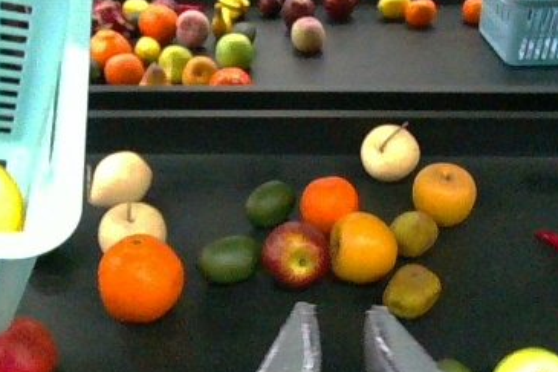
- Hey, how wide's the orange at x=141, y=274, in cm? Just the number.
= 9.5
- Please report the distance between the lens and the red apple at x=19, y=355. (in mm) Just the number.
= 581
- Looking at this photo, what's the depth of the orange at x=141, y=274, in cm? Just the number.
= 67.0
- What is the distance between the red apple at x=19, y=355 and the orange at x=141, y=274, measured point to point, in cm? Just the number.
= 14.7
